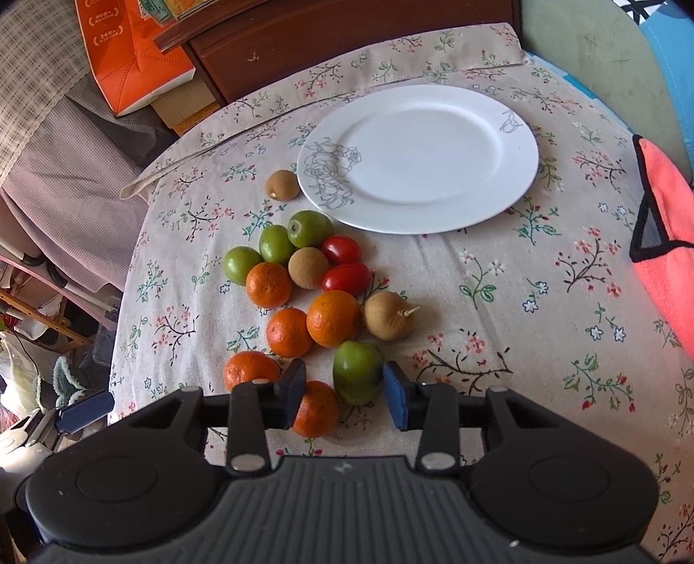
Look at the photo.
The scene depth at the spot at (x=139, y=325) is 26.6 cm.
The estimated distance from the spot at (x=171, y=348) to the spot at (x=142, y=293) is 8.8 cm.
The distance separating the spot at (x=89, y=245) and the spot at (x=530, y=352) is roughly 69.7 cm.
The distance separating the spot at (x=127, y=353) and the spot at (x=387, y=189) is roughly 27.7 cm.
Looking through the camera, the spot at (x=387, y=189) is about 23.8 cm away.
The scene depth at the spot at (x=142, y=293) is 28.4 cm.
